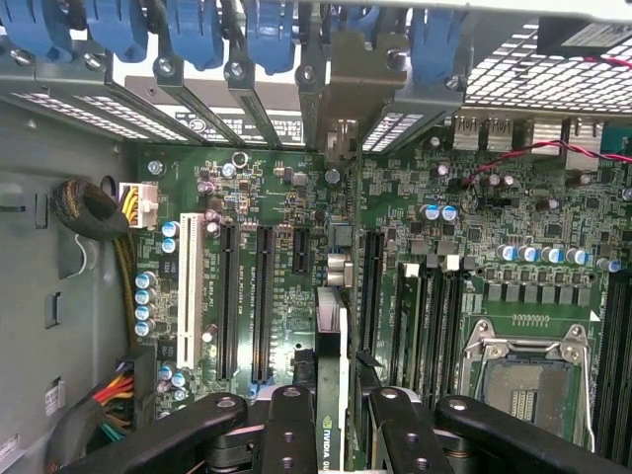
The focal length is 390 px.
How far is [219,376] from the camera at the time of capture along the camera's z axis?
0.224 metres

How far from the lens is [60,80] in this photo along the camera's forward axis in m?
0.110

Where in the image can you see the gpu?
(331, 331)

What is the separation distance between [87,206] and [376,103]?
128 millimetres

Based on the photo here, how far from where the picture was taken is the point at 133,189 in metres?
0.196

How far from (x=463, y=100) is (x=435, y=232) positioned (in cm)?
11.9

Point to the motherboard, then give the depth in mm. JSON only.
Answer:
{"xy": [474, 247], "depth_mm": 223}

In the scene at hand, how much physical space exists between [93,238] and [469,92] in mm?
174

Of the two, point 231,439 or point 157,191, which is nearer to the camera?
point 231,439

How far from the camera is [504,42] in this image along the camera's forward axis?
0.114 metres

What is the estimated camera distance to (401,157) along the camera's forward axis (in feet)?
0.719

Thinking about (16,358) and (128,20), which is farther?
(16,358)

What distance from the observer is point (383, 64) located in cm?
10.6

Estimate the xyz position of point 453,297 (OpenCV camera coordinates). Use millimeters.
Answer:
(80, 32, 223)

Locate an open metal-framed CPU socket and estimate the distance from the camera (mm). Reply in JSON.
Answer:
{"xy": [523, 380], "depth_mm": 228}

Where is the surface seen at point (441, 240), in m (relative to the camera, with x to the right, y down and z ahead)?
(0.072, -0.001, 0.221)

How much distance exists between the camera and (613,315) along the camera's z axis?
0.225 metres

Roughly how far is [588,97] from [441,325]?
0.133 meters

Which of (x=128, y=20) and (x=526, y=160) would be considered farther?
(x=526, y=160)

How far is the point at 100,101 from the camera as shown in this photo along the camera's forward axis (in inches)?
5.09
